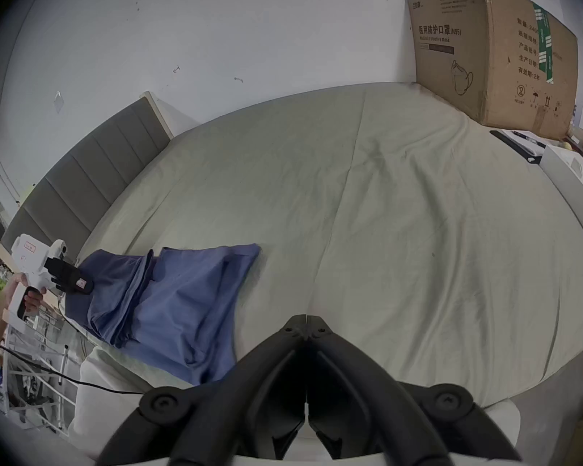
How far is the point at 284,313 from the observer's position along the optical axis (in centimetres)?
22.3

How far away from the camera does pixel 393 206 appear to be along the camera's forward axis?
0.898ft

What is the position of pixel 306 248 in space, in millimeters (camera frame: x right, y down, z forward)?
(20, 21, 271)

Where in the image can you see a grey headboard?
[80, 183]

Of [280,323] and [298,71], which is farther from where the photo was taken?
[298,71]

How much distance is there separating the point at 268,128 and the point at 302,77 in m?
0.53

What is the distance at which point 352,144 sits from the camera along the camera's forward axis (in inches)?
16.26

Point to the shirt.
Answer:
(166,292)

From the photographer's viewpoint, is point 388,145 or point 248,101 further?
point 248,101

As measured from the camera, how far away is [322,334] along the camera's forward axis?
81mm

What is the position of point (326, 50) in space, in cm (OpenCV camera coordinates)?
(15.7, -89.0, 73.0)

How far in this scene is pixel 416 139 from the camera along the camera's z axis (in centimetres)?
37.2

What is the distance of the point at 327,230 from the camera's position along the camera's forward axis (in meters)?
0.28

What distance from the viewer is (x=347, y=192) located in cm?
31.7

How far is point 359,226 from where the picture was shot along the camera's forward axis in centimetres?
26.9

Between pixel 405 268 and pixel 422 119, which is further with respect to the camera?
pixel 422 119

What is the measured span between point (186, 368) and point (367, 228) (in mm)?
291

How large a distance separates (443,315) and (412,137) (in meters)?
0.39

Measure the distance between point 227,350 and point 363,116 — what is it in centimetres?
62.1
